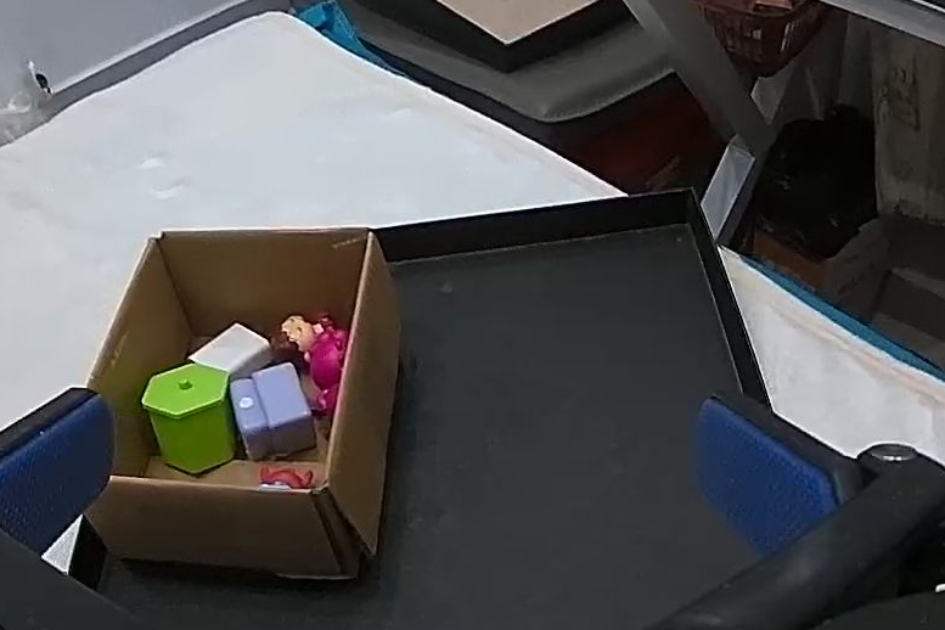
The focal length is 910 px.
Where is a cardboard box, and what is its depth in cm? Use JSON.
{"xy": [196, 285], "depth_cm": 60.2}
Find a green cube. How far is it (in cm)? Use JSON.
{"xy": [183, 399], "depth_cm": 51.9}
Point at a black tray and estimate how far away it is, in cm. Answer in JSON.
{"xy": [568, 339], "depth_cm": 59.0}
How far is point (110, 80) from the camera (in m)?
1.907
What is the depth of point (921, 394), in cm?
48.7
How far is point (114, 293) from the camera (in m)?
0.708
